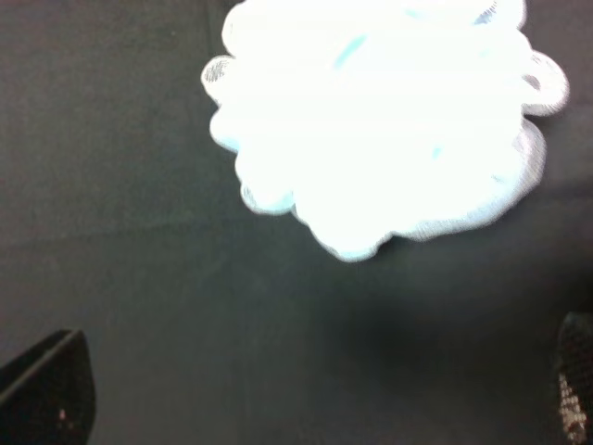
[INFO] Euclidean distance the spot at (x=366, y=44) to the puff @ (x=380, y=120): 2.9 cm
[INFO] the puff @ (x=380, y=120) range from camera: 22.0 cm
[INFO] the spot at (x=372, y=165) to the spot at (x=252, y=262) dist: 12.3 cm
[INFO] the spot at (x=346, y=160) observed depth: 22.8 cm
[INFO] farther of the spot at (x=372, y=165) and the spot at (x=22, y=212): The spot at (x=22, y=212)
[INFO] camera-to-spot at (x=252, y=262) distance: 32.5 cm
